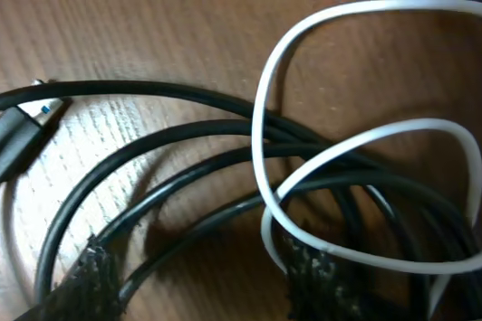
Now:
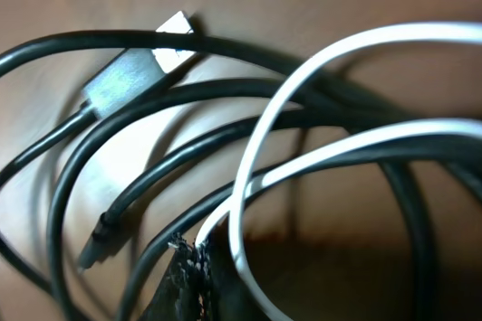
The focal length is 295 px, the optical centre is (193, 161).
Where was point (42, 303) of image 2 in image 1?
out of view
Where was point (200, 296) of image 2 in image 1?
on the gripper
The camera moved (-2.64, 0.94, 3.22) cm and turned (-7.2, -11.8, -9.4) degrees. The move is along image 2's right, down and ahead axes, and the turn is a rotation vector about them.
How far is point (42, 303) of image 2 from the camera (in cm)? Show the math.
Same point in image 1: out of view, so can't triangulate
Depth by eye ≈ 13.5 cm
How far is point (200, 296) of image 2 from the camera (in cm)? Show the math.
Same point in image 1: it moves with the camera, so can't triangulate
Depth by eye ≈ 6.3 cm
